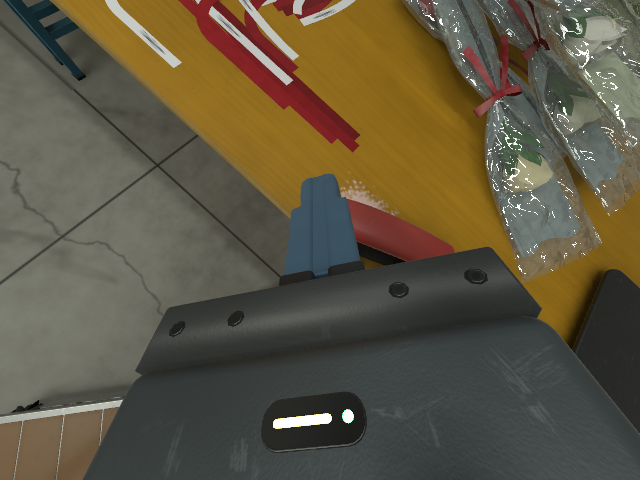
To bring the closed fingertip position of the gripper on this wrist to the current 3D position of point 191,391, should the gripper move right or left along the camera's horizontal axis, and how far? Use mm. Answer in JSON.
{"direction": "left", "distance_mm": 30}

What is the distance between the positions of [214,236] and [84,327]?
1.647 feet

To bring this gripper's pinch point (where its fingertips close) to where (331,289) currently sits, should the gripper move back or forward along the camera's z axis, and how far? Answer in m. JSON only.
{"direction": "back", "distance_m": 0.085}

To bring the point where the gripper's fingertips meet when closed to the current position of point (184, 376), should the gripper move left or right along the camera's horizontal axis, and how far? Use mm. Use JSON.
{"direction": "left", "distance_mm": 33}

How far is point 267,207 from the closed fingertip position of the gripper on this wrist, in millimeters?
921

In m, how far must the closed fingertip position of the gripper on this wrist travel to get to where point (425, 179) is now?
0.217

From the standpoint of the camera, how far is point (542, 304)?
0.311 metres

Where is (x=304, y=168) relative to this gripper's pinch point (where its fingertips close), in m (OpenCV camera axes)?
(-0.020, -0.056, 0.134)

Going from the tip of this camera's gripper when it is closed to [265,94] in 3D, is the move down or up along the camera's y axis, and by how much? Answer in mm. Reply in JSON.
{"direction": "up", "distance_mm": 146}

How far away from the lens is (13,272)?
2.695 ft

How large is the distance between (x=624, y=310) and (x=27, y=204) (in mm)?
1526

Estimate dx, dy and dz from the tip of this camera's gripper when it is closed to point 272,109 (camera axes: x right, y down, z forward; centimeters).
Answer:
(-5.8, -12.7, 14.2)

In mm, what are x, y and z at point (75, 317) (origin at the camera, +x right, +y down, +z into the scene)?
(-815, 258, 829)

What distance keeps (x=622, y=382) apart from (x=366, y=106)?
0.448 meters

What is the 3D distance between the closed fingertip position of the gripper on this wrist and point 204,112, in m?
0.214

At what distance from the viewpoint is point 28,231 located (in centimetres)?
85.4

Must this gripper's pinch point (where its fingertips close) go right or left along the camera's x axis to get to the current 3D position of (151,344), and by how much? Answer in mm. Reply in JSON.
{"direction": "left", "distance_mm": 48}

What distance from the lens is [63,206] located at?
0.891 m

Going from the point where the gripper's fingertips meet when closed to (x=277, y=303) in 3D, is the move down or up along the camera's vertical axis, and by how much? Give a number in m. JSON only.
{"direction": "down", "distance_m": 0.044}

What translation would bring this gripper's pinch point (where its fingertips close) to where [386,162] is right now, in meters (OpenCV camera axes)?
(0.081, -0.070, 0.158)
